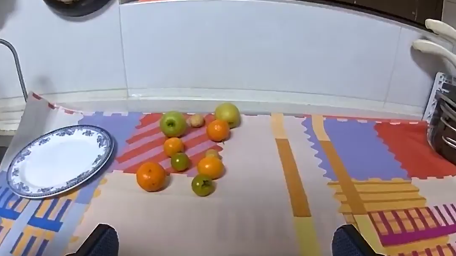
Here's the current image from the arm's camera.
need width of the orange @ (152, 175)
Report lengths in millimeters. About 42 millimeters.
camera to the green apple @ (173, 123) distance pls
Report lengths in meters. About 0.458 meters.
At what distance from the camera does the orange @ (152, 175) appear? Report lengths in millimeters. About 342 millimeters.
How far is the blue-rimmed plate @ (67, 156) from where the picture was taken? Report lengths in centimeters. About 41.5 centimeters.
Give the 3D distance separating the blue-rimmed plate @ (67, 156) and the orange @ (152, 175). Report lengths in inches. About 8.1 inches.
